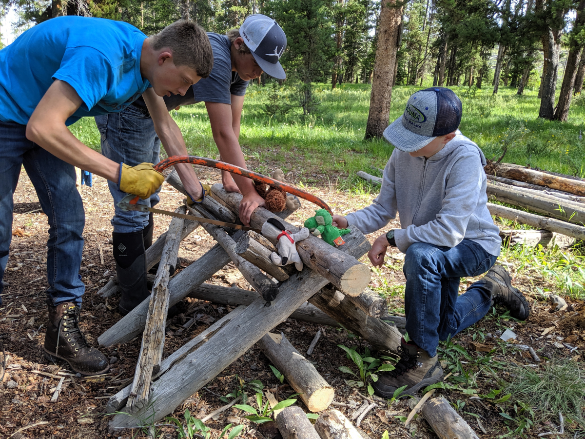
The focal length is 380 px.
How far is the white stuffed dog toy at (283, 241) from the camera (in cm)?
200.6
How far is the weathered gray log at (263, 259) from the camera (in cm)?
217.8
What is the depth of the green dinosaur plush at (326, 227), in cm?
212.7
